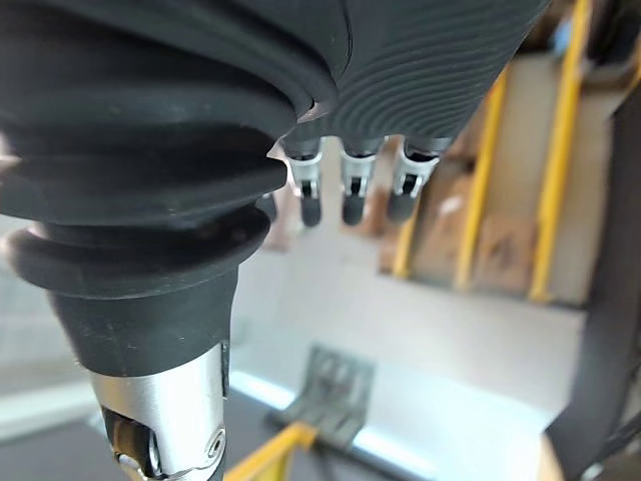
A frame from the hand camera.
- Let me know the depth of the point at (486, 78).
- 64 millimeters
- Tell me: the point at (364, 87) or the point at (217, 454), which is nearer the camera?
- the point at (364, 87)
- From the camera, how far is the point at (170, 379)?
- 70 millimeters
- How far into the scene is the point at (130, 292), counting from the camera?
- 54 millimeters
